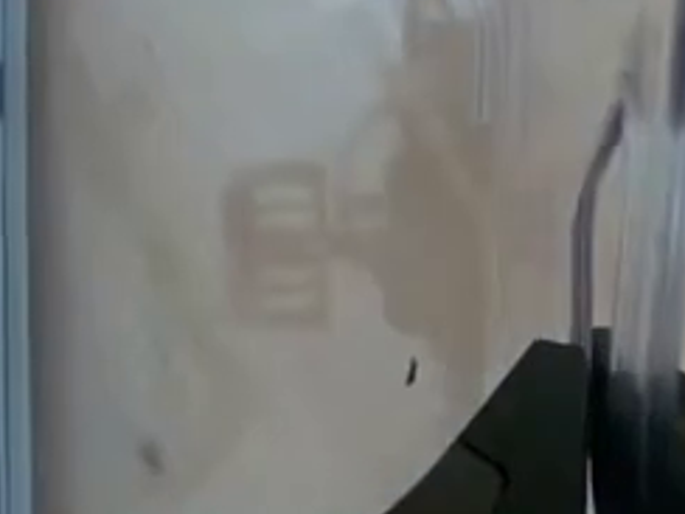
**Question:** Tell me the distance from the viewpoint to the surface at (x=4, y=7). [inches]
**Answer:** 6.7 in

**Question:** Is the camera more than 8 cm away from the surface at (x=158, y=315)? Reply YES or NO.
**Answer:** YES

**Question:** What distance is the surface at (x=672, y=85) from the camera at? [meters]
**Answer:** 0.172 m

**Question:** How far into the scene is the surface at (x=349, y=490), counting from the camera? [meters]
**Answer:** 0.186 m

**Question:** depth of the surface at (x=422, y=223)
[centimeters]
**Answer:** 17.7 cm

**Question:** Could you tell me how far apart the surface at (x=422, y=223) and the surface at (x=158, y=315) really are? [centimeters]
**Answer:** 5.3 cm

